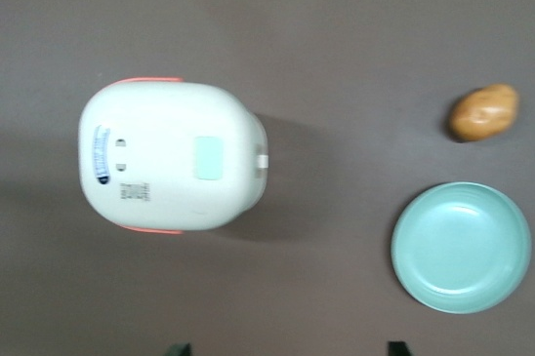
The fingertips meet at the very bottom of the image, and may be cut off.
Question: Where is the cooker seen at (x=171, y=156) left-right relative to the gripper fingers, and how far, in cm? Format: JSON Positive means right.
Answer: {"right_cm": -14.4}

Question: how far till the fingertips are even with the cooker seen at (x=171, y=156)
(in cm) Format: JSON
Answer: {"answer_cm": 25.0}

